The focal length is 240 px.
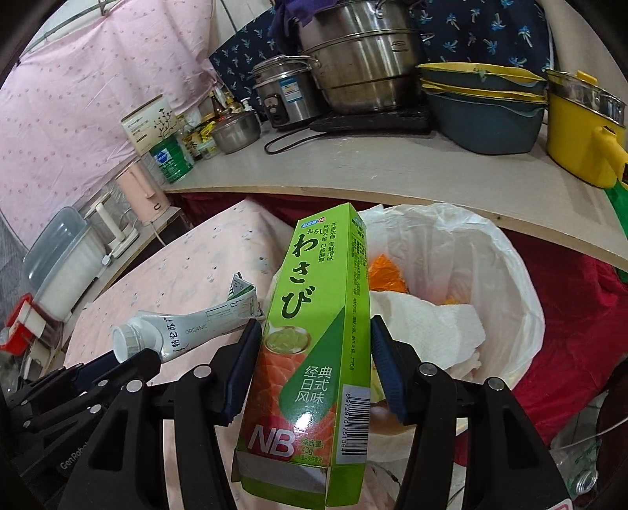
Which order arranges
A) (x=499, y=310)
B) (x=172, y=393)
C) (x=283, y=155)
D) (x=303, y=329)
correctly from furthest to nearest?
(x=283, y=155)
(x=499, y=310)
(x=303, y=329)
(x=172, y=393)

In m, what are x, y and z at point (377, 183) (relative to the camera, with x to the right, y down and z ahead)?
(0.082, -0.106, 0.303)

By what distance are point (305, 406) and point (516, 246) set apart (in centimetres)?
27.4

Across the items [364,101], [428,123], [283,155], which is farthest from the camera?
[283,155]

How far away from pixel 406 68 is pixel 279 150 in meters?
0.365

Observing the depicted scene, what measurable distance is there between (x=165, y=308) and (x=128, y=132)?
2.647ft

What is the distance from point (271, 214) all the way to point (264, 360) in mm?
406

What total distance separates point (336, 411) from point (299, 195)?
38.1 centimetres

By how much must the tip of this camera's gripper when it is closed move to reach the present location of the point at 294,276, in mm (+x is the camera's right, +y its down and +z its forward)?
(-13, -30, 0)

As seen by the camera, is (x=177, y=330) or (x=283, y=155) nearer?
(x=177, y=330)

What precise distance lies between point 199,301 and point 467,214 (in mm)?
342

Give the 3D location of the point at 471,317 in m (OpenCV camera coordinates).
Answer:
(0.168, 0.058, 0.218)

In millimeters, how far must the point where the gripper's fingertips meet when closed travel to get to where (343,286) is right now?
33

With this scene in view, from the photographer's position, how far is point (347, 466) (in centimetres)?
6.5

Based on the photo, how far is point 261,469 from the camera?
0.065 metres

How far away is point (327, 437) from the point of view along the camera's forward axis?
0.229ft

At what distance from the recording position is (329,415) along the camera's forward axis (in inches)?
2.98

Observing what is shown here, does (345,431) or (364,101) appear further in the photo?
(364,101)

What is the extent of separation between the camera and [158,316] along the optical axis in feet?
0.456

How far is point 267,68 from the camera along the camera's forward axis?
0.547 metres

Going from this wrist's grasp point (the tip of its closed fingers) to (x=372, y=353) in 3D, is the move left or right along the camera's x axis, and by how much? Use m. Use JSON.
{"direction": "right", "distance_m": 0.025}

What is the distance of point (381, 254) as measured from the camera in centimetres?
30.7

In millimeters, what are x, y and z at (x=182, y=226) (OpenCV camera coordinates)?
(-473, -131, 768)

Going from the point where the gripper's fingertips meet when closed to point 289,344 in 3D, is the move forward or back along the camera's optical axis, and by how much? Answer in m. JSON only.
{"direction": "back", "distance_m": 0.027}

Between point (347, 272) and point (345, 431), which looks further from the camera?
point (347, 272)

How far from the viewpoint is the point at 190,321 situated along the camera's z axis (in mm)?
154

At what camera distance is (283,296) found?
0.403ft
